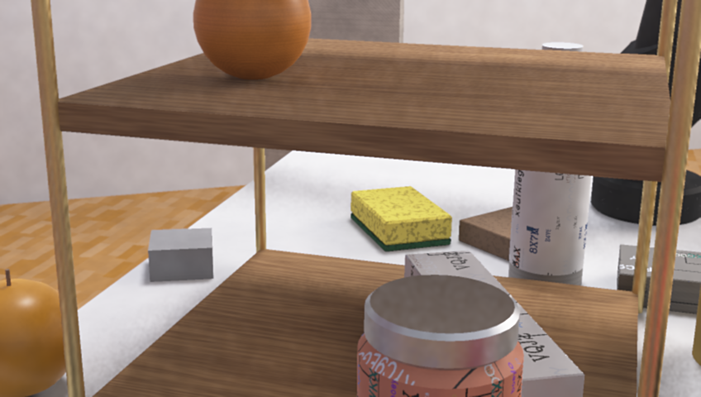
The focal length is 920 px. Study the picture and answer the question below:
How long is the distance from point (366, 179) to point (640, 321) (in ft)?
1.360

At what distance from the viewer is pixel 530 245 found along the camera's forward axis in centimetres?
71.3

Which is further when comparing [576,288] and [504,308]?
[576,288]

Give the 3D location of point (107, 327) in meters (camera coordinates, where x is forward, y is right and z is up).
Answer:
(0.653, -0.173, -0.092)

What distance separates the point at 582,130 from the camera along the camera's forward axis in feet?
1.356

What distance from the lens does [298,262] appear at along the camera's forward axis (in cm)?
73.6

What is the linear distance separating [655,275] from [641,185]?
19.93 inches

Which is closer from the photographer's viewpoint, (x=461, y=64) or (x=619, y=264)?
(x=461, y=64)

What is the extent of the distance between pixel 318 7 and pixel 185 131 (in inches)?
76.71

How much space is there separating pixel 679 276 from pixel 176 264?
38.6 cm

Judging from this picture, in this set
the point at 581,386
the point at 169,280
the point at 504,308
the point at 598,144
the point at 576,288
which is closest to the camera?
the point at 504,308

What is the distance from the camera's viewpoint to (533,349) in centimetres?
51.1

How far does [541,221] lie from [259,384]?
0.271m

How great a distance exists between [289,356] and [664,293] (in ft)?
0.854

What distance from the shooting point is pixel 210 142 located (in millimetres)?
446

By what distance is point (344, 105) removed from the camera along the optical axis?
46.2cm

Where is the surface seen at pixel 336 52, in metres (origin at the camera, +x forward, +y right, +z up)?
(0.633, -0.009, 0.101)

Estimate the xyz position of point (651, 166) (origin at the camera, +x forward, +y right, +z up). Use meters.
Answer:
(0.388, 0.127, 0.013)

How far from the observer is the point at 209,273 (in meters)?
0.739

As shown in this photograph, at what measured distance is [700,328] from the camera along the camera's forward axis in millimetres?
603

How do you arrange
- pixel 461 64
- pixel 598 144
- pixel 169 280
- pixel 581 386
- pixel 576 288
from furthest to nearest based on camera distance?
pixel 169 280
pixel 576 288
pixel 461 64
pixel 581 386
pixel 598 144

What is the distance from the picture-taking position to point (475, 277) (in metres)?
0.610

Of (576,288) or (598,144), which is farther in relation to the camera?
(576,288)
